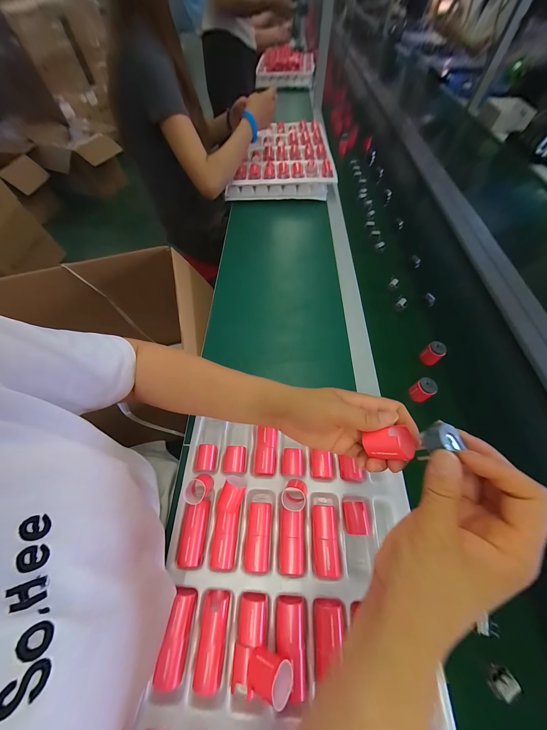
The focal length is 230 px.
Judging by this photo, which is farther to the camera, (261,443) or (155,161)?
(155,161)

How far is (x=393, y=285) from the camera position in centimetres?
53.5

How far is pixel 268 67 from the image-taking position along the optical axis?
122.3cm

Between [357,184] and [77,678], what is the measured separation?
104.9 cm

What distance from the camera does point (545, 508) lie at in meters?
0.140

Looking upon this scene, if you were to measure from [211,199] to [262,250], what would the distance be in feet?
0.751

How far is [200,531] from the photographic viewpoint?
0.308 m

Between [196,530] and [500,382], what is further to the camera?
[500,382]

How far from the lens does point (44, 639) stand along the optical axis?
5.34 inches

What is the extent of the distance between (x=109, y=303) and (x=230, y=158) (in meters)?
0.534

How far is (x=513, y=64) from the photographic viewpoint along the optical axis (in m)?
0.944

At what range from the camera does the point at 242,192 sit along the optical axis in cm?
70.8

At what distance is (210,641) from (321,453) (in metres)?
0.238

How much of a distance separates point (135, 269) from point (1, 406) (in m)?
0.487

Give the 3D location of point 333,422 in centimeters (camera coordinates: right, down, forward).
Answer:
(5.9, 5.6, 22.9)

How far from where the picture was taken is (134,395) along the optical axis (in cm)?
31.2

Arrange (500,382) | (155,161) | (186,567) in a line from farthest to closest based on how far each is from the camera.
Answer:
(155,161), (500,382), (186,567)

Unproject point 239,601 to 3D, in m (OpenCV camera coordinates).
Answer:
(-0.041, 0.282, 0.278)

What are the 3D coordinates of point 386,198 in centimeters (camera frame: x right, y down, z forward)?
(35.3, -52.0, 72.7)

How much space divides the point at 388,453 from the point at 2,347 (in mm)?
337

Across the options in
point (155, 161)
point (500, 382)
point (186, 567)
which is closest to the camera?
point (186, 567)

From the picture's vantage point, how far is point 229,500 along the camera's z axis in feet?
1.019

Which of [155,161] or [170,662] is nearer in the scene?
[170,662]
